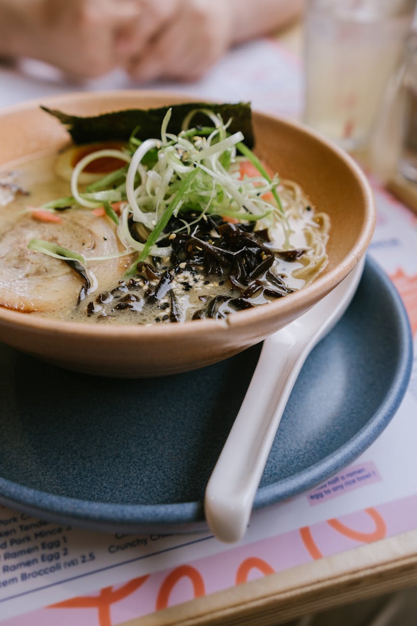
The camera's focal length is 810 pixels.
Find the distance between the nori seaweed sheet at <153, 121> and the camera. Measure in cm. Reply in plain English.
Depth: 45.8 cm.

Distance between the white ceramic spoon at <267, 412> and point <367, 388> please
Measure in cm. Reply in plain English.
approx 6.7 cm

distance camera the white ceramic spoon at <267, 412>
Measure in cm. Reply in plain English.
Its depth is about 33.5 cm.

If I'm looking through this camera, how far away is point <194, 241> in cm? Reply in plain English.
It's about 38.9 cm away.

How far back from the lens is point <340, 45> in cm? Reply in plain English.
Close to 58.6 cm.

